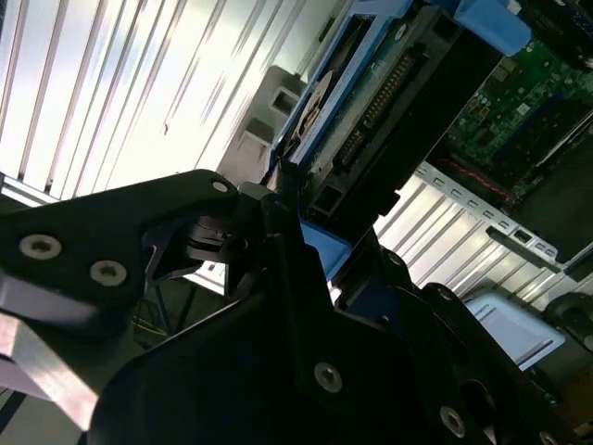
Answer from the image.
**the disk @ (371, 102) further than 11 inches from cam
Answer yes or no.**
No.

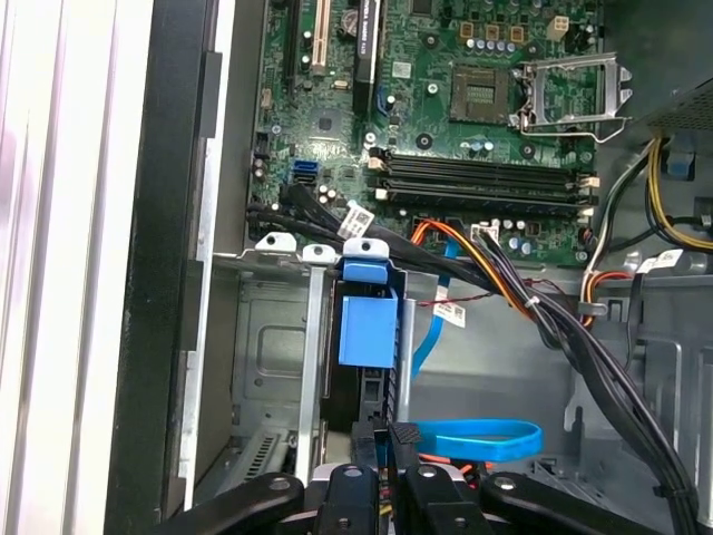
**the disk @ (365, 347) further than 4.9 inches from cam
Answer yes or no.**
Yes.

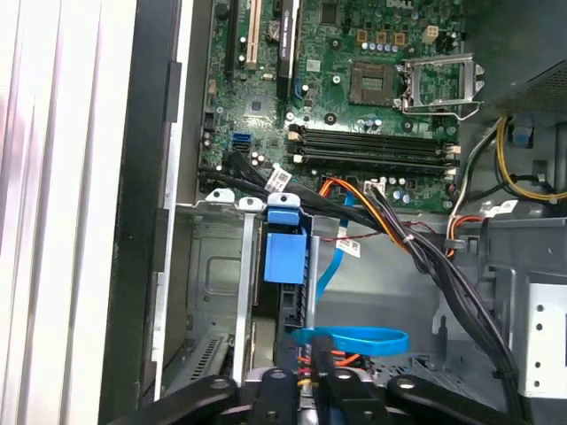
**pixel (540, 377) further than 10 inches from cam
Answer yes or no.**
No.

